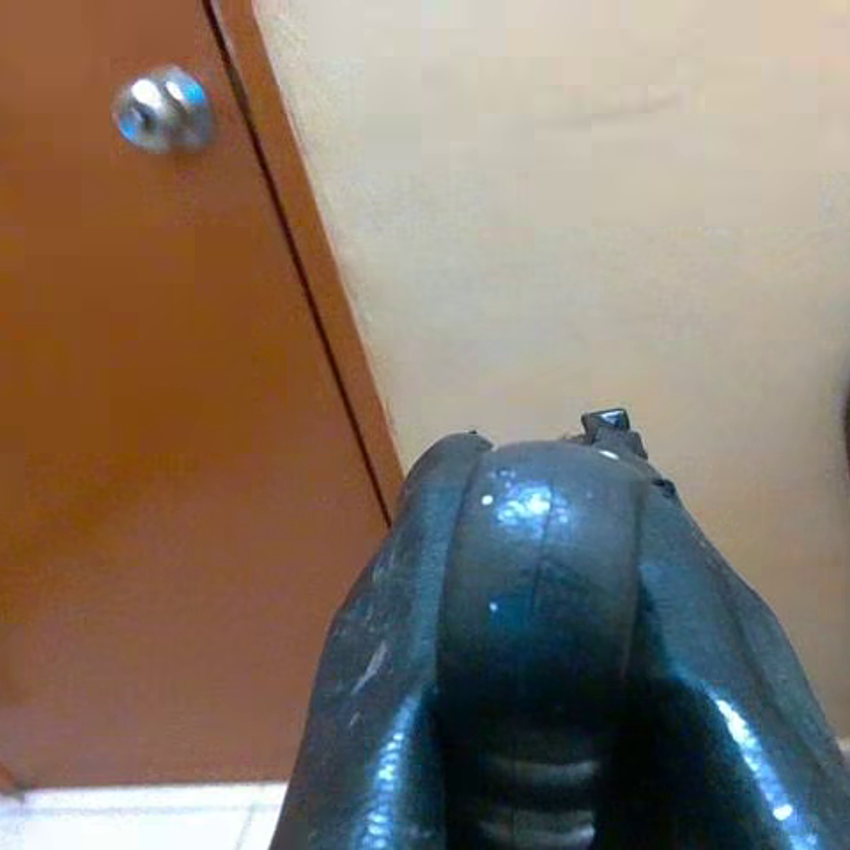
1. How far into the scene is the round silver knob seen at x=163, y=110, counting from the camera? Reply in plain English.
55.3 cm from the camera.
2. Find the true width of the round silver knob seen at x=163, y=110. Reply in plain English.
7.3 cm, roughly.
